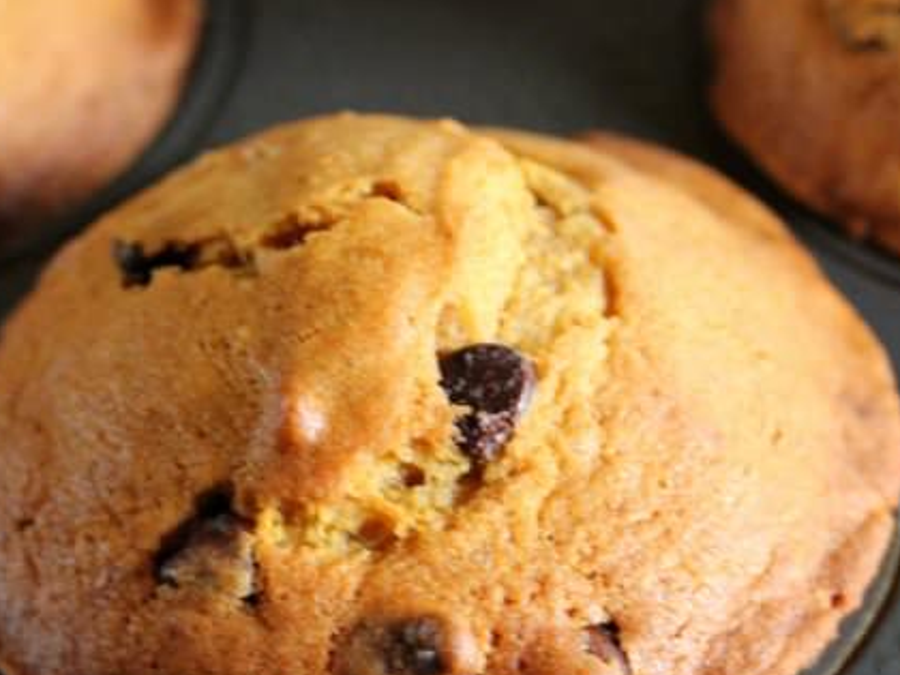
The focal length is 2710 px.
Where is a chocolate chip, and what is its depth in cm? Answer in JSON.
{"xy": [406, 661], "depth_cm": 20.1}
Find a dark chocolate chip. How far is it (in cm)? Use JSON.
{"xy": [487, 395], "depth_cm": 20.5}
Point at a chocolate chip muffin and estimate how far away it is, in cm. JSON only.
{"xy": [416, 468], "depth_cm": 20.5}
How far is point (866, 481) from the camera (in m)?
0.220
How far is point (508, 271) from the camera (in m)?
0.214
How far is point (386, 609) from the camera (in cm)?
20.2
